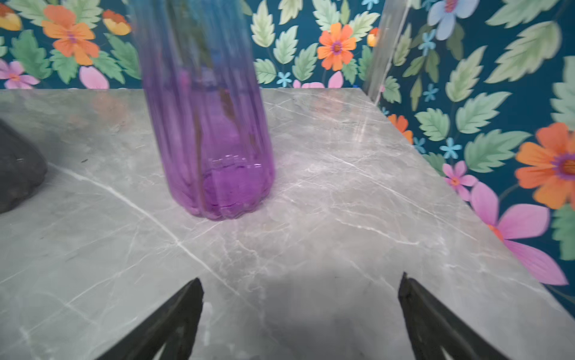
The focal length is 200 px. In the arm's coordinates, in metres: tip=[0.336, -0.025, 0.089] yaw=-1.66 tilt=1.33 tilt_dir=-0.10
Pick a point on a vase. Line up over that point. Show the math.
Vase: pixel (200, 86)
Spot straight below the gripper: (291, 338)
Gap right in the picture ≈ -0.070 m
Gap up in the picture ≈ 0.102 m
Picture right, in the arm's axes = (cos(yaw), sin(yaw)) = (cos(-1.66), sin(-1.66)) = (-0.089, -0.996)
Picture up, in the arm's axes = (-sin(yaw), cos(yaw)) = (0.996, -0.089)
Move = gap right × picture right + gap up × picture up = -0.070 × (-0.089, -0.996) + 0.102 × (0.996, -0.089) = (0.108, 0.061) m
Target = tip + move = (0.336, -0.025) + (0.108, 0.061) = (0.444, 0.036) m
Length of the move = √(0.108² + 0.061²) = 0.124 m
Lined up to begin with (within 0.02 m)? 0.124 ≥ 0.02, so no
